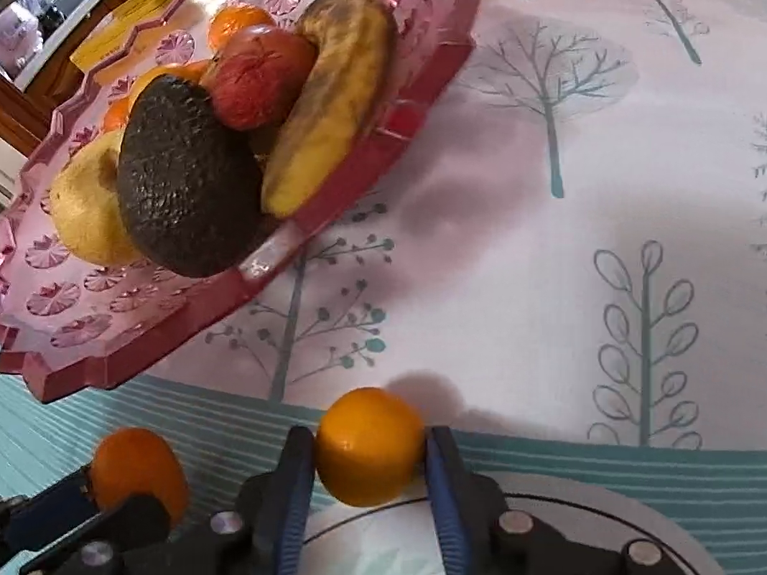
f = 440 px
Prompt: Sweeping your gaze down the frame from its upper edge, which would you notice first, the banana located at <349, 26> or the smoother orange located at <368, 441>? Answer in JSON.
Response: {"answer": "the banana"}

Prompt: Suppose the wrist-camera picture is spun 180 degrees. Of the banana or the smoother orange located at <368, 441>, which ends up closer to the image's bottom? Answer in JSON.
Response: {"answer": "the banana"}

